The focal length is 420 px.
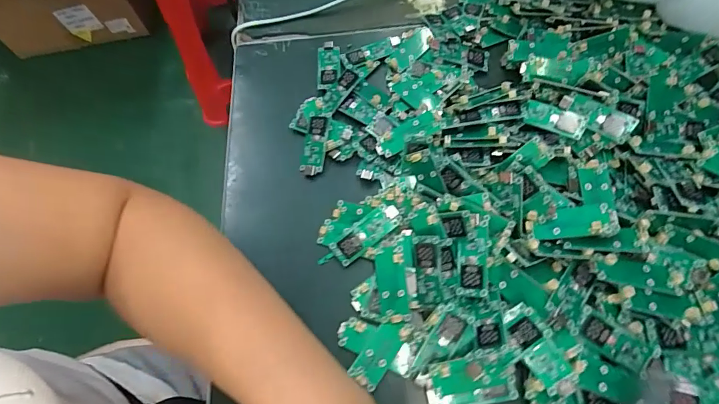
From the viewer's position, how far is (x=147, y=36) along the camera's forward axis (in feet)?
4.529

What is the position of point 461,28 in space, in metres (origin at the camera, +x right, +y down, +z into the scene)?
(0.084, -0.143, 0.344)

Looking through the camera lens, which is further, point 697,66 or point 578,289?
point 697,66

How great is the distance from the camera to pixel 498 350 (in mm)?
229

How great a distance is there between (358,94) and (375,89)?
0.015 meters

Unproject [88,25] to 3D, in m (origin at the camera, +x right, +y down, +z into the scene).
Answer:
(-0.861, -0.561, 1.325)

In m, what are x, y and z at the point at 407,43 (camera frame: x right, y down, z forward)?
(0.040, -0.133, 0.351)

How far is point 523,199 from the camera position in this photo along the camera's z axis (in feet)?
0.878

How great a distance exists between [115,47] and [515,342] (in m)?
1.604

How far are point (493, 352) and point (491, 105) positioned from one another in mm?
176

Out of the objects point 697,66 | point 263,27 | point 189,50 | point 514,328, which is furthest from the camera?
point 189,50

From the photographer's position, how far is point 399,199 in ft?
0.953

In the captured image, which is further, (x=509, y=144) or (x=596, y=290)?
(x=509, y=144)

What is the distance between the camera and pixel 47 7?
1.258m

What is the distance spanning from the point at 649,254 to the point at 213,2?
138.2 cm

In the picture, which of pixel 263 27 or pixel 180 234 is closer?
pixel 180 234

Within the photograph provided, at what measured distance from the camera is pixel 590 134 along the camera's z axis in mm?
298

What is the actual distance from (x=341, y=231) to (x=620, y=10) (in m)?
0.298

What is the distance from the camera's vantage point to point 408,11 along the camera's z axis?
37.7 cm

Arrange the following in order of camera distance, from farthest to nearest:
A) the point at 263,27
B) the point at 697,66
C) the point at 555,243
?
1. the point at 263,27
2. the point at 697,66
3. the point at 555,243

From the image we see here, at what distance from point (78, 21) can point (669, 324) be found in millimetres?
1633

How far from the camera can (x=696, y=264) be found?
0.253m

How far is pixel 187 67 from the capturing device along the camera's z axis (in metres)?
1.131
